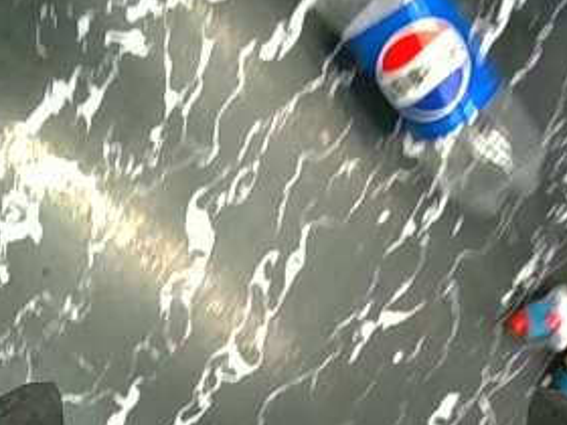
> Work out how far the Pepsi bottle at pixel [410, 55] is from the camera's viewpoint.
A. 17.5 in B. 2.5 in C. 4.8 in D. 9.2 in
A
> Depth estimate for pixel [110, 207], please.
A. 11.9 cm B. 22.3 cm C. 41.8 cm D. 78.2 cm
C
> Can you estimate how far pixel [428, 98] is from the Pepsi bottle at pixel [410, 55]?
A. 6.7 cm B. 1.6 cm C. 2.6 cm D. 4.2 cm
C
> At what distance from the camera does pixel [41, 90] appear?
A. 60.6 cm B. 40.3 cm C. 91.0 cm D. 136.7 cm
B
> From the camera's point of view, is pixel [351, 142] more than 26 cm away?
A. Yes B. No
A
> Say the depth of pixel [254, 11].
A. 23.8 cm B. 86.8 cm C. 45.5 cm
C
